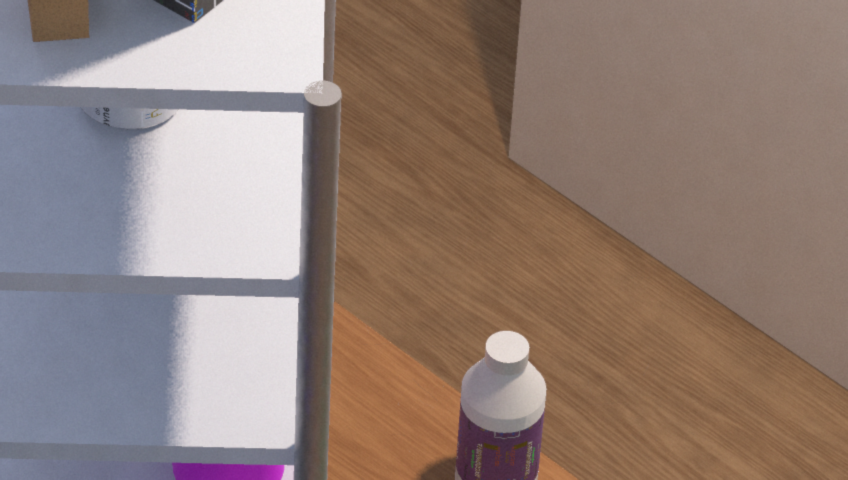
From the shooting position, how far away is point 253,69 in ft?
6.62

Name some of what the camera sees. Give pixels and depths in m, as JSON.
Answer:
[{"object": "bottle", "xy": [501, 414], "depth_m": 2.528}]

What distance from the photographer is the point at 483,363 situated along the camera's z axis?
253.4 centimetres

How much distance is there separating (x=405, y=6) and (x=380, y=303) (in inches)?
18.88

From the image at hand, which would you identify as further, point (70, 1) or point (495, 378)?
point (495, 378)

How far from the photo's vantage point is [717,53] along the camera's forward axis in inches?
146.79

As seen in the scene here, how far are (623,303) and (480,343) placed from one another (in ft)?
0.55

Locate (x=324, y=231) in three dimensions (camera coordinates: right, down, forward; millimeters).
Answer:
(-56, -5, 2071)

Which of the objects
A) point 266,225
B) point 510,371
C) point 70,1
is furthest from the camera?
point 510,371

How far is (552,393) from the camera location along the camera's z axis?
151.30 inches

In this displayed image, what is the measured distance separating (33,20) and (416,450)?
0.71 metres

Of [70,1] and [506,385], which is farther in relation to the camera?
[506,385]

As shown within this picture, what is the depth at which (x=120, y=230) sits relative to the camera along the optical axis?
2.13 metres

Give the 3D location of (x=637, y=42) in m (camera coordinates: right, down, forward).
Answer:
(0.222, -0.206, 3.813)

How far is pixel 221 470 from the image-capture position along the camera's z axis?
92.50 inches

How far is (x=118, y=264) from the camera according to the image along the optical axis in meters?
2.12

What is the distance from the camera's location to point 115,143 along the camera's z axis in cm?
218.5

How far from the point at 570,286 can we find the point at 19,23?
196.2cm
